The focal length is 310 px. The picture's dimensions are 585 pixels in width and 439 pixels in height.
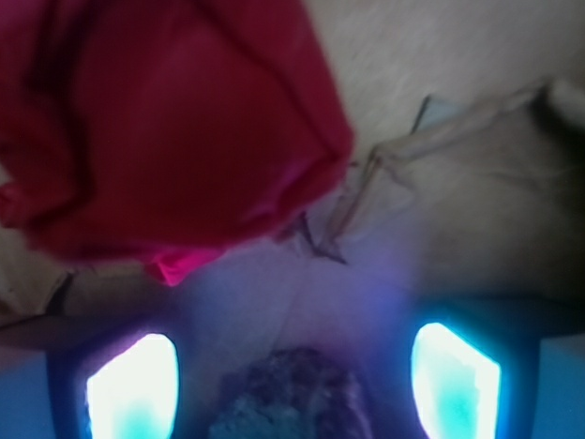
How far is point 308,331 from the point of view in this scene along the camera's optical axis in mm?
74

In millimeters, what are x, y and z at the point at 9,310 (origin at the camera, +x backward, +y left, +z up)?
(-78, 81, -26)

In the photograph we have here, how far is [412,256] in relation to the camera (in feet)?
0.22

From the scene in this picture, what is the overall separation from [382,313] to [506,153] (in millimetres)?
42

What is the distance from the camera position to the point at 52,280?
75mm

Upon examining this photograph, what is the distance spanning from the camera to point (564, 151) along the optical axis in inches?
2.22

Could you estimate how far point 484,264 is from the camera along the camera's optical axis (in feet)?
0.22

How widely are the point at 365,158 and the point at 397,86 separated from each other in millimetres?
15

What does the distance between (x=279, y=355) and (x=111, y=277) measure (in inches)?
1.78

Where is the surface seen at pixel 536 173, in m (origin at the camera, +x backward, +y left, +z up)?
(-0.059, -0.048, 0.009)

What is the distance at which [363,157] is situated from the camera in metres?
0.07

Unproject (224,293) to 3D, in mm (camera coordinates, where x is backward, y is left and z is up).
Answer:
(-72, 16, -17)

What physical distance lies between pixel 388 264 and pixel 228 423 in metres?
0.05

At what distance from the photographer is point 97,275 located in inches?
2.86

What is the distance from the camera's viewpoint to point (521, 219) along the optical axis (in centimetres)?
6.3

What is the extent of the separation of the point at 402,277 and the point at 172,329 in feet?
0.19

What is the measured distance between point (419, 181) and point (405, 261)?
0.02 m

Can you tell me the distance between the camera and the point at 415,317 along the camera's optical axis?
7.1 centimetres
